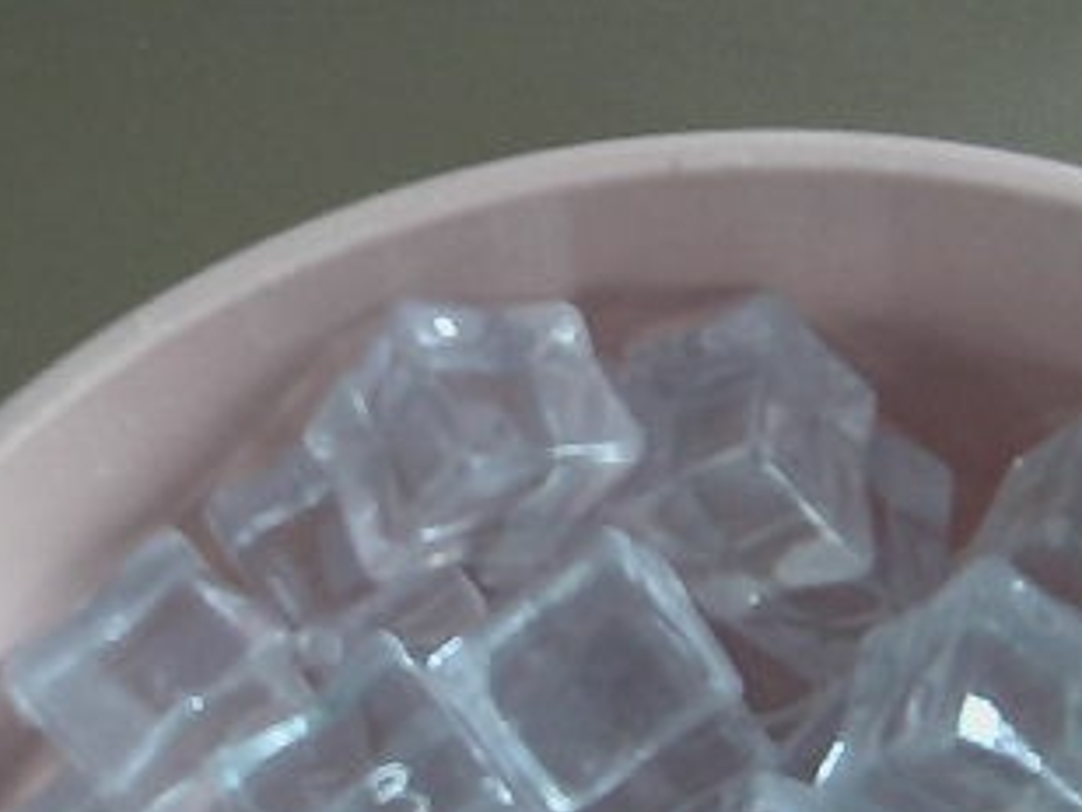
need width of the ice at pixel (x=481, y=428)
2.9 centimetres
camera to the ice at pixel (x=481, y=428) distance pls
16.0 centimetres
